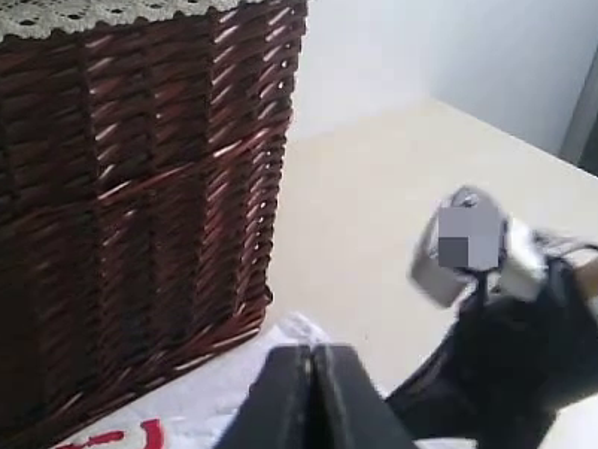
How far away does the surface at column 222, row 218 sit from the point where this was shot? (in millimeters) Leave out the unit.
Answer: 536
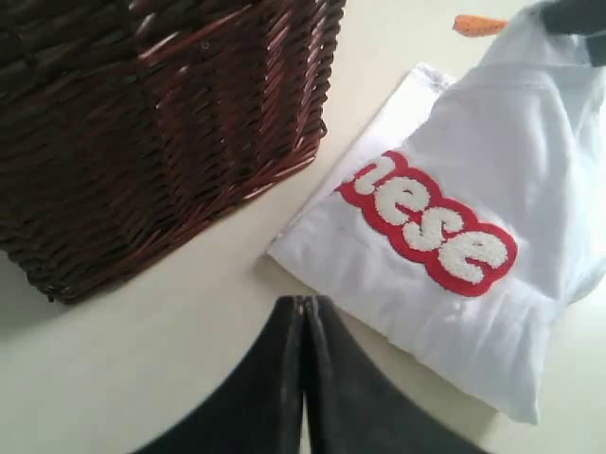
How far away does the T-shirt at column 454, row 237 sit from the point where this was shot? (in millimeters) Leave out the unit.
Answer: 359
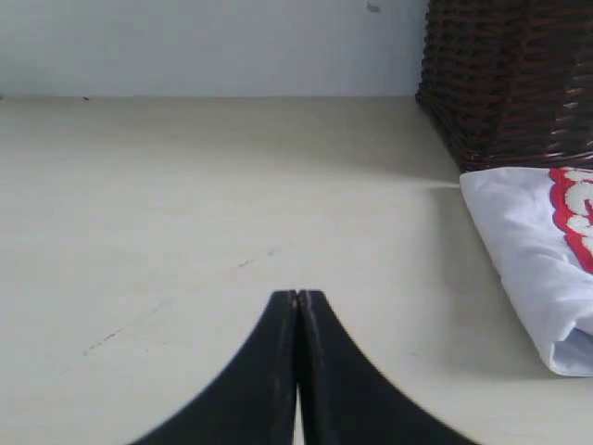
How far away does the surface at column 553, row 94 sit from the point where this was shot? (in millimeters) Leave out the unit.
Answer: 423
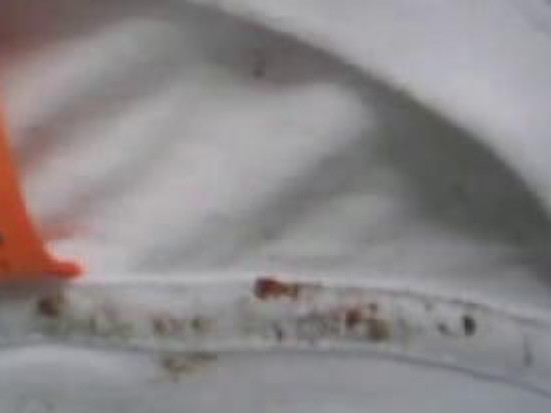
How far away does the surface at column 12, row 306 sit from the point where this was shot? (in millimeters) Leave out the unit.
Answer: 121
